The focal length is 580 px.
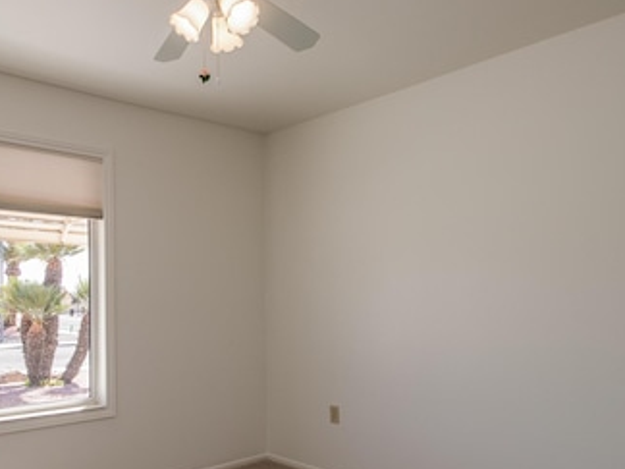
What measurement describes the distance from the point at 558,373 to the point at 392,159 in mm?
1554

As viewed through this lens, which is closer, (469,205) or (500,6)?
(500,6)

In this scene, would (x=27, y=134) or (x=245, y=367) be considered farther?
(x=245, y=367)

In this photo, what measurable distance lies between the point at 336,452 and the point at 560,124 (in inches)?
92.9

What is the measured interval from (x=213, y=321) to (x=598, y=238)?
2353 mm

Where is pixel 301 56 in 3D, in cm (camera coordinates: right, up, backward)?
(-8, 89, -312)

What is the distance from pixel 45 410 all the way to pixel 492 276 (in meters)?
2.63

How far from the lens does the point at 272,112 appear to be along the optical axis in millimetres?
4019

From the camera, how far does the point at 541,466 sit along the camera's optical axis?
301cm

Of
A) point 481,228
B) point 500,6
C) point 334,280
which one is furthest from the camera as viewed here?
point 334,280

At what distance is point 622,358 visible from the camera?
9.30ft

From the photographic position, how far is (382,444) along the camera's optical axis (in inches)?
142

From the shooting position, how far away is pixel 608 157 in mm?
2964

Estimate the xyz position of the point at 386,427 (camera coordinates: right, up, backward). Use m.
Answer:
(0.45, -1.22, -3.61)

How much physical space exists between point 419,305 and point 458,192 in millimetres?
687

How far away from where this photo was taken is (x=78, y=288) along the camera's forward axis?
3434 millimetres

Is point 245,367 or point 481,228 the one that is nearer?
point 481,228

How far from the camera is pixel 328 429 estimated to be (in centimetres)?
391

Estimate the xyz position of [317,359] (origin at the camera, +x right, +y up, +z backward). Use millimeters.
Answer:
(23, -893, -4039)

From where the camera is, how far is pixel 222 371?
4.03 meters

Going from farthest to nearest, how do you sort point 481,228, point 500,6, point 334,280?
point 334,280 → point 481,228 → point 500,6

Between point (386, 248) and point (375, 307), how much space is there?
15.2 inches

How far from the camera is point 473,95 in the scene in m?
3.44
